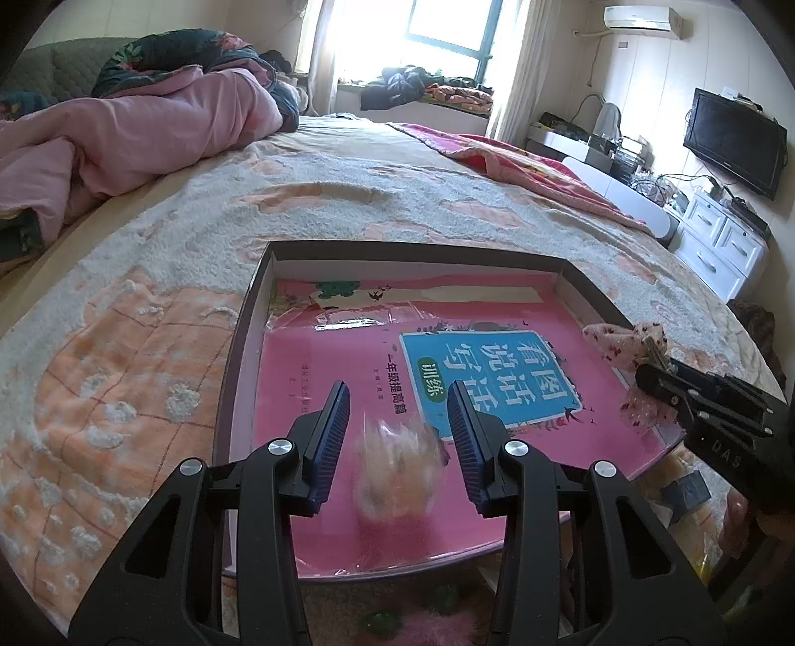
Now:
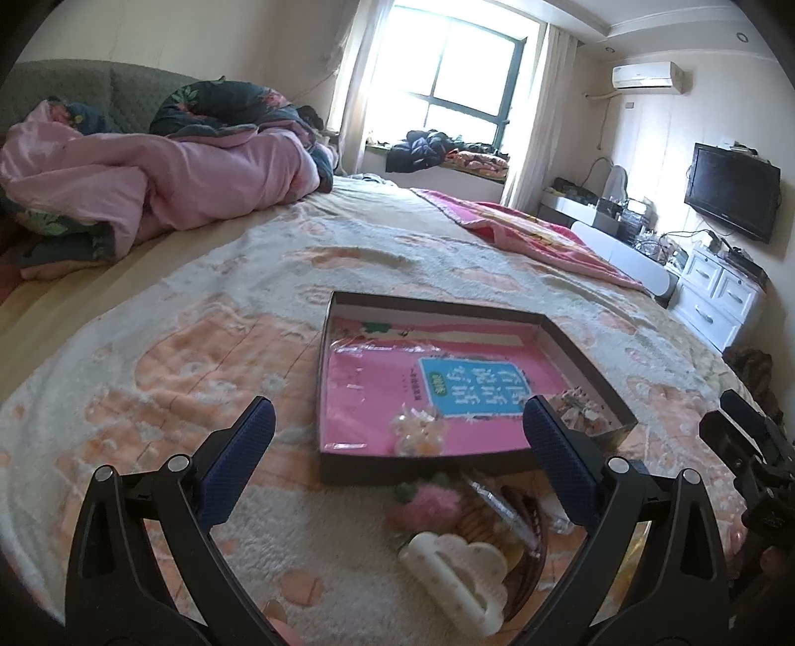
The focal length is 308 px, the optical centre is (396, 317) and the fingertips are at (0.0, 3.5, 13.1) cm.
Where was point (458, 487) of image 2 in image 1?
[472, 605]
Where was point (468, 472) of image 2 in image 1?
[489, 566]
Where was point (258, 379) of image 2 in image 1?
[162, 395]
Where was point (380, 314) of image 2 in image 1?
[343, 269]
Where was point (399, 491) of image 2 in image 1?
[374, 624]
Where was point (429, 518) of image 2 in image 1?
out of view
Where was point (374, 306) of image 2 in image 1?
[334, 258]
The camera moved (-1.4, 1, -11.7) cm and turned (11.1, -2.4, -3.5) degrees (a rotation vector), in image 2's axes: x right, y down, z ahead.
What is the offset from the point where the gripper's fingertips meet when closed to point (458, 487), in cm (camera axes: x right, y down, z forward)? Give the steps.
Same point in image 1: (472, 605)
Lens distortion: too large to triangulate
Estimated depth ≈ 17.0 cm
Right of the camera ≈ 3.9 cm
Down from the camera ≈ 10.8 cm
From the fingertips = (right, down, depth) - fingertips = (3.9, 10.8, 17.0) - (0.0, 3.5, 13.1) = (3.9, 7.3, 3.9) cm
Between the fingers? no
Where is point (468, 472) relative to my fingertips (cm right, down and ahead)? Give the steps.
Same point in image 1: (489, 566)
Lens distortion: too large to triangulate
Estimated depth ≈ 18.8 cm
Right of the camera ≈ 4.9 cm
Down from the camera ≈ 10.7 cm
From the fingertips = (right, down, depth) - fingertips = (4.9, 10.7, 18.8) - (0.0, 3.5, 13.1) = (4.9, 7.2, 5.7) cm
Between the fingers? no
